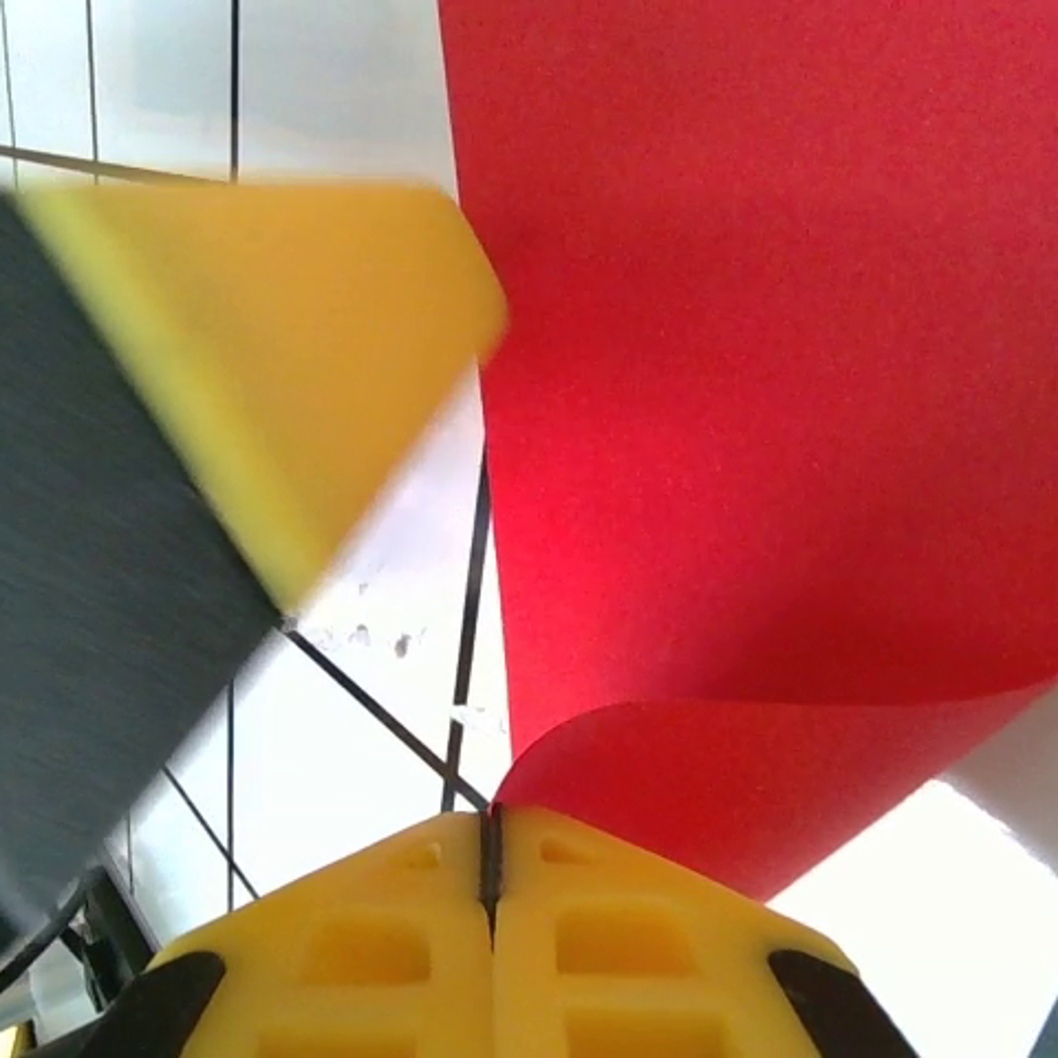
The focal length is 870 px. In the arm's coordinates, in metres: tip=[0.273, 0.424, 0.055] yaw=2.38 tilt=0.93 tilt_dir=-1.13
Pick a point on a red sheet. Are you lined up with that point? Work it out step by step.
Red sheet: at (834, 380)
Where the gripper would land, going straight down: (680, 776)
Error right in the image ≈ 0.014 m
Error up in the image ≈ 0.051 m
Image right, in the arm's axes = (cos(yaw), sin(yaw)) = (cos(2.38), sin(2.38)) = (-0.724, 0.690)
Image up, in the arm's axes = (-sin(yaw), cos(yaw)) = (-0.690, -0.724)
Move = error right × image right + error up × image up = 0.014 × (-0.724, 0.690) + 0.051 × (-0.690, -0.724) = (-0.045, -0.027) m
New position = tip + move = (0.273, 0.424) + (-0.045, -0.027) = (0.228, 0.397) m
Length of the move = √((-0.045)² + (-0.027)²) = 0.052 m
Lined up (within 0.02 m)? 0.052 ≥ 0.02, so no
